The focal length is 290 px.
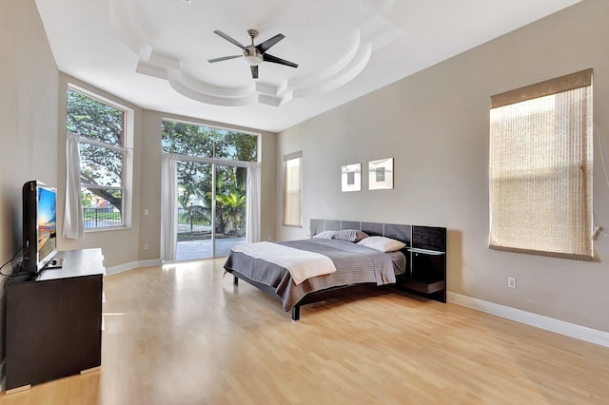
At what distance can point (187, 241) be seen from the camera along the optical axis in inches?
243

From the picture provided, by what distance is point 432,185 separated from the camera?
151 inches

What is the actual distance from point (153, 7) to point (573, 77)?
13.6 ft

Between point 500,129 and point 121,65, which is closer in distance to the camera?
point 500,129

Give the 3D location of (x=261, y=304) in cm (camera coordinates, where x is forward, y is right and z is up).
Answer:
(347, -53, -124)

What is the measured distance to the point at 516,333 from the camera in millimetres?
2721

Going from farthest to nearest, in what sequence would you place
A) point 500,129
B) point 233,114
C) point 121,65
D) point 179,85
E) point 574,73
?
point 233,114 → point 179,85 → point 121,65 → point 500,129 → point 574,73

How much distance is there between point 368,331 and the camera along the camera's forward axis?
2773mm

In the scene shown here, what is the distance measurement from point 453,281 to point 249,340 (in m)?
2.58

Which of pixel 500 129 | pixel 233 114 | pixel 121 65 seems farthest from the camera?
pixel 233 114

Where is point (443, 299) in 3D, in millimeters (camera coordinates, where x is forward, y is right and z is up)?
(3609, 1756, -1229)

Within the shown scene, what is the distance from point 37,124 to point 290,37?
2896 mm

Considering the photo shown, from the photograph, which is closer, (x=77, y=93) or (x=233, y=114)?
(x=77, y=93)

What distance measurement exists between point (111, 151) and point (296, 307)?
443 centimetres

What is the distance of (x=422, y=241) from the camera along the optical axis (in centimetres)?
387

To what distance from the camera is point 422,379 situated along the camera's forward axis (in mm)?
1991

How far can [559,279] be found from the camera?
8.98 feet

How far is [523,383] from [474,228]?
178 cm

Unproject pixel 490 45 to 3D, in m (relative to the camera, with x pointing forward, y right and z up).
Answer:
(3.24, 2.10, 1.78)

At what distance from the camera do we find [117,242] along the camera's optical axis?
16.7 feet

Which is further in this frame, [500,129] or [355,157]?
[355,157]

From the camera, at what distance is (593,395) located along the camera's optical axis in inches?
72.2

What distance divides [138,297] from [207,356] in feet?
6.61
